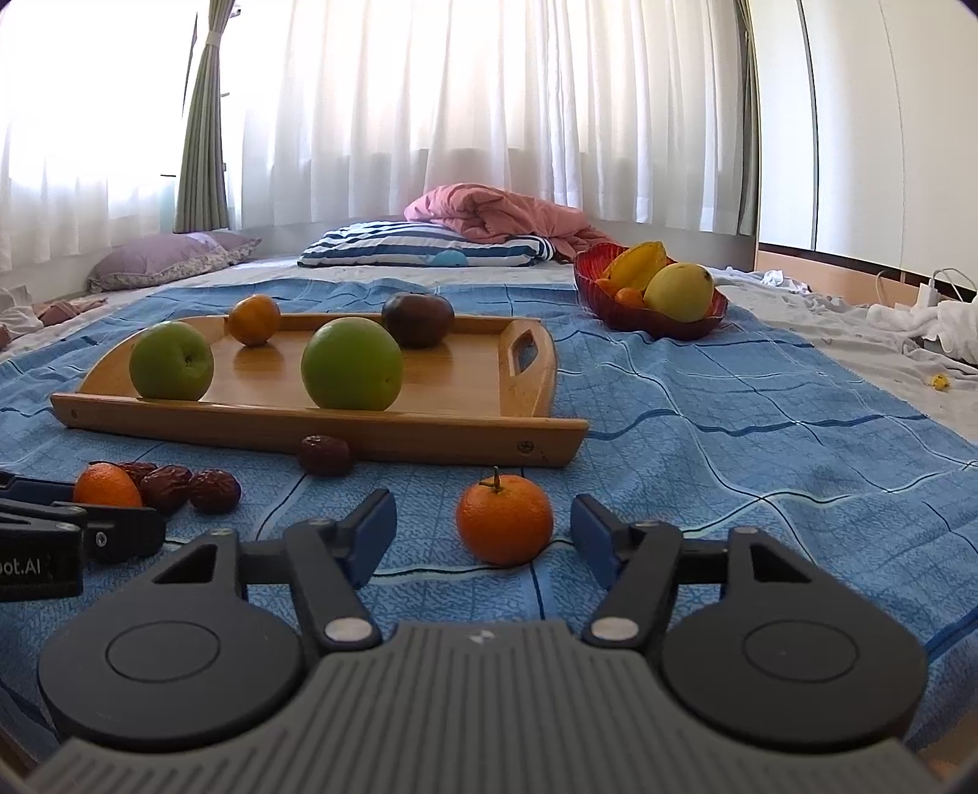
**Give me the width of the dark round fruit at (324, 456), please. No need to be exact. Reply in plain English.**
The real width of the dark round fruit at (324, 456) is roughly 2 centimetres.

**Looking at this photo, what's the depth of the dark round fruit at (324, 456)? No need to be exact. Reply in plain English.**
From the look of it, the dark round fruit at (324, 456) is 21 centimetres from the camera.

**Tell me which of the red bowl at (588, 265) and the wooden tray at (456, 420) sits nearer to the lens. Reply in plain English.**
Comparing the red bowl at (588, 265) with the wooden tray at (456, 420), the nearer to the camera is the wooden tray.

